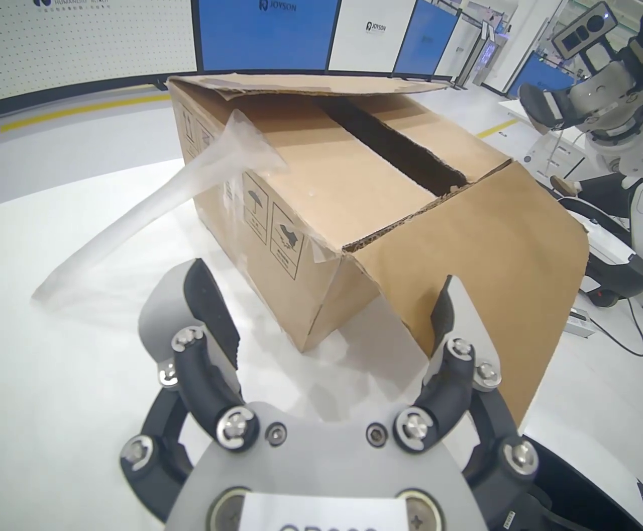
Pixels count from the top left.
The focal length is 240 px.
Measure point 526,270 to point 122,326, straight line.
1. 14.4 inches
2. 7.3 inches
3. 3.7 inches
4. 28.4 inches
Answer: 1. 14.4 inches
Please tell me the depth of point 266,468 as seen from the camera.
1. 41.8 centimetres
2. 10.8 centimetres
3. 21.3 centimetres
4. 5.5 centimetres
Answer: 4. 5.5 centimetres
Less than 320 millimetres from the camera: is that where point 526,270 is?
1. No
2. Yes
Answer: 2. Yes
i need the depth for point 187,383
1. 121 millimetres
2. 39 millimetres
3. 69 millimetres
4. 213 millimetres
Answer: 3. 69 millimetres
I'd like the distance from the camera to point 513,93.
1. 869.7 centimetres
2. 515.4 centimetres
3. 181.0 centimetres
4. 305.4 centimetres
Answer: 2. 515.4 centimetres
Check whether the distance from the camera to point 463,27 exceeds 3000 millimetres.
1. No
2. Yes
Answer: 2. Yes
